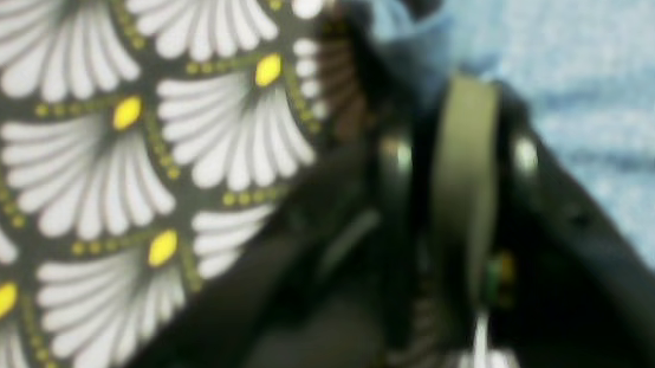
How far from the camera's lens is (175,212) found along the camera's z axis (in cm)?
12.9

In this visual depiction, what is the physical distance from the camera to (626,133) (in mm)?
114

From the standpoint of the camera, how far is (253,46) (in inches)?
5.25

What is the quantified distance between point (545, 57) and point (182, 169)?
0.241ft

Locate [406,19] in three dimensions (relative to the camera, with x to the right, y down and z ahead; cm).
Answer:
(1.5, -3.0, 11.7)

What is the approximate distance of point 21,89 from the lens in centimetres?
13.5

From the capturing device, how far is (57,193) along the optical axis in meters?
0.13

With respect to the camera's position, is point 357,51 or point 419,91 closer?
point 419,91

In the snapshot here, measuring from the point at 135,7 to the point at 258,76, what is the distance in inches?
1.12

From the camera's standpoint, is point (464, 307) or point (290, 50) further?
point (290, 50)

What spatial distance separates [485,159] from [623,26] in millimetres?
52

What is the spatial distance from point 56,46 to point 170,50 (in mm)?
22

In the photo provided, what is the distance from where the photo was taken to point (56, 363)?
0.13 m

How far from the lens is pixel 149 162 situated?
0.429 ft

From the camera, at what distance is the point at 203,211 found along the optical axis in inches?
5.05

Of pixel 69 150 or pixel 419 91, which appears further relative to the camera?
pixel 69 150

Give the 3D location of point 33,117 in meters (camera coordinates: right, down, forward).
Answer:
(-0.055, -0.013, 0.133)

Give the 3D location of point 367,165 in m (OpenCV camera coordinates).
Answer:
(0.006, -0.003, 0.095)

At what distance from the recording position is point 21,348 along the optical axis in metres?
0.13

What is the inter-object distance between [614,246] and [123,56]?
10.1 cm
